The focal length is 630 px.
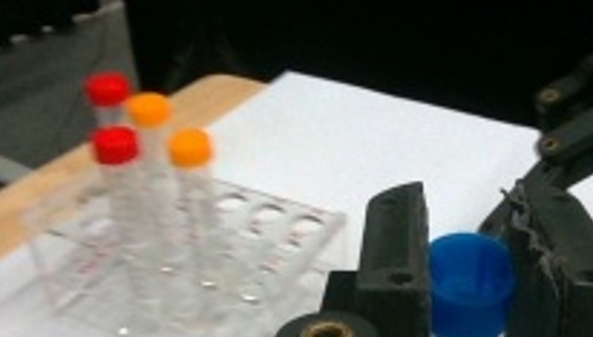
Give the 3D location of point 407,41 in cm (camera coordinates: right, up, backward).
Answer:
(19.6, 22.1, -109.5)

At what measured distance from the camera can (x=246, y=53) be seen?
148.4cm

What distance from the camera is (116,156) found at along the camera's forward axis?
1.008 feet

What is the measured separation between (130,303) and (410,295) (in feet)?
1.123

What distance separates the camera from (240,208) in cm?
35.7

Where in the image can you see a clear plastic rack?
[228, 260]

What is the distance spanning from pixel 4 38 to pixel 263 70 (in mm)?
1376

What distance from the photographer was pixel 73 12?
2648 millimetres

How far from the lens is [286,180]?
51.0 cm

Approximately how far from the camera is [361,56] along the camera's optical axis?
119.5 centimetres

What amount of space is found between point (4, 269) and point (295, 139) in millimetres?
246

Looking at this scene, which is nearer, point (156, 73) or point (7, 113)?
point (156, 73)

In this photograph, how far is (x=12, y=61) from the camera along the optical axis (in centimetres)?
239.6

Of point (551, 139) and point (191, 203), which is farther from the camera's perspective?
point (191, 203)

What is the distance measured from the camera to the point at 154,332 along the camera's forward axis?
37.1 centimetres

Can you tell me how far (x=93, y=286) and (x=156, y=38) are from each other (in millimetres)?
1258

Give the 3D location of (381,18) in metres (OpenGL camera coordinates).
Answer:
(0.153, 0.264, -1.120)

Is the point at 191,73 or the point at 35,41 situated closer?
the point at 191,73

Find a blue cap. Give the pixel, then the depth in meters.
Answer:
[470,289], 0.092 meters
